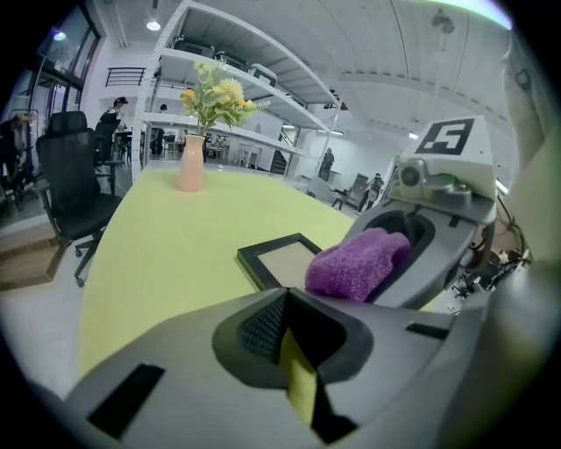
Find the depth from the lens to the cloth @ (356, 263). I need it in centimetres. I'd estimate 7cm.
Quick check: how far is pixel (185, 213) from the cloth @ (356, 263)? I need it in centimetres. I get 26cm.
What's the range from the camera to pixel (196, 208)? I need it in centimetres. 23cm, roughly.
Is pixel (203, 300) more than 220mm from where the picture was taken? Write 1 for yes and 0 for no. 0
